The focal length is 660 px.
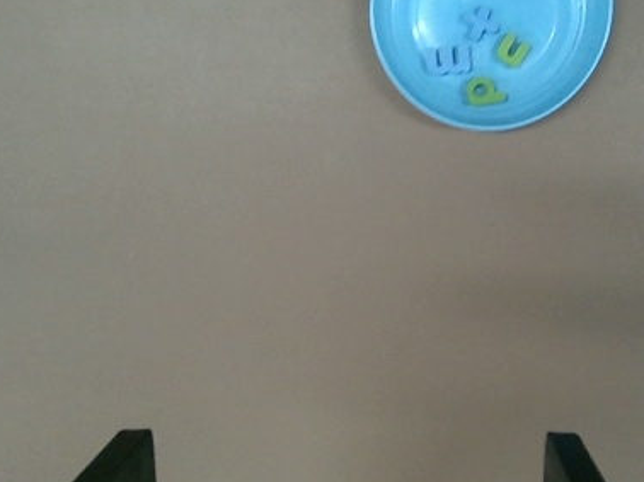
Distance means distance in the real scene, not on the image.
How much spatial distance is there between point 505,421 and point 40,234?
47.8cm

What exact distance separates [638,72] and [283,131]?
31.6 centimetres

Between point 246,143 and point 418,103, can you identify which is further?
point 246,143

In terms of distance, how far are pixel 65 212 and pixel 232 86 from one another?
20.0 centimetres

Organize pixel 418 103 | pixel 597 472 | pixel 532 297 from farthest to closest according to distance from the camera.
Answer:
pixel 532 297 > pixel 418 103 > pixel 597 472

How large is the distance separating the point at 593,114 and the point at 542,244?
0.124 meters

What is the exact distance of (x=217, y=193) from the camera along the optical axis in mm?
620

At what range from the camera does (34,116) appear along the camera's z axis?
2.067 ft

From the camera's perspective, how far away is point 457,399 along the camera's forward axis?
2.061 ft

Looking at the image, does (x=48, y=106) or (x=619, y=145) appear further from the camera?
(x=48, y=106)

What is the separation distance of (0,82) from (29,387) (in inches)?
11.67

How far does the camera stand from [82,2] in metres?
0.602

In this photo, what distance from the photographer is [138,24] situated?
1.964ft

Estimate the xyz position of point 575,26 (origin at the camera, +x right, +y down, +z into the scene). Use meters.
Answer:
(0.213, -0.182, 0.532)

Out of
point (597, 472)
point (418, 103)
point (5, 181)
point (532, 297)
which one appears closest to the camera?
point (597, 472)

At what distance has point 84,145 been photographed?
0.629 meters

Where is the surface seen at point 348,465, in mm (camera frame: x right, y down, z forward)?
(27, 222, 659)

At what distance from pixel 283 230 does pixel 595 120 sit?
29.8 centimetres

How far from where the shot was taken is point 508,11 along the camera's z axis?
0.543 m

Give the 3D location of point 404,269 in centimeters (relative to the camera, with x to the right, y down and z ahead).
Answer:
(7.7, 2.7, 60.9)

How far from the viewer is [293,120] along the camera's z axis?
0.596m

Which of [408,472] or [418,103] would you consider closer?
[418,103]

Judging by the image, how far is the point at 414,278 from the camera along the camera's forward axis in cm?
61.0
